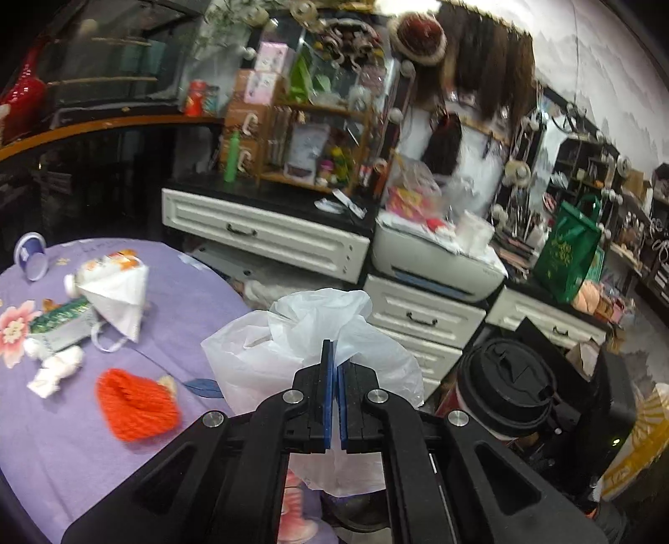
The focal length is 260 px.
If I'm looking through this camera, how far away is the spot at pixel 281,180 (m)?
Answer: 0.852 m
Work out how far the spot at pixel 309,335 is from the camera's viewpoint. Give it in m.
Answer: 0.124 m
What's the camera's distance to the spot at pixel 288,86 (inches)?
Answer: 27.5 in
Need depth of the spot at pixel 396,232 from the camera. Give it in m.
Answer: 0.662 m
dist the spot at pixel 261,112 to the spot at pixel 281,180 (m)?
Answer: 0.322 m
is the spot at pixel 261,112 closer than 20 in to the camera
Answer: no
